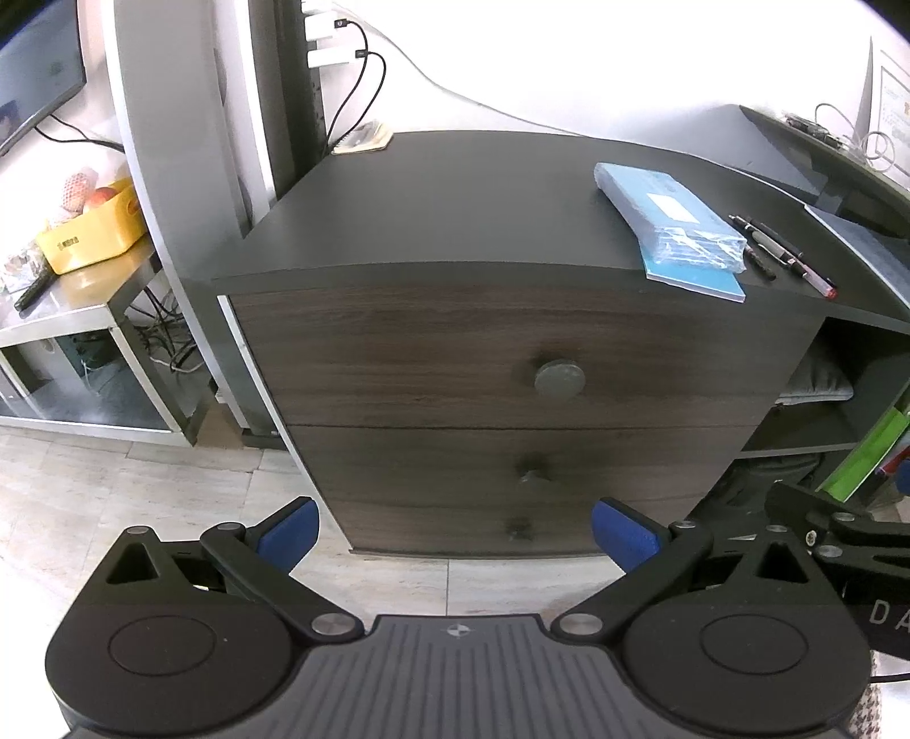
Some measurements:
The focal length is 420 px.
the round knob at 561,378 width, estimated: 0.047 m.
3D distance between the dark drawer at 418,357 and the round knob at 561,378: 0.130 m.
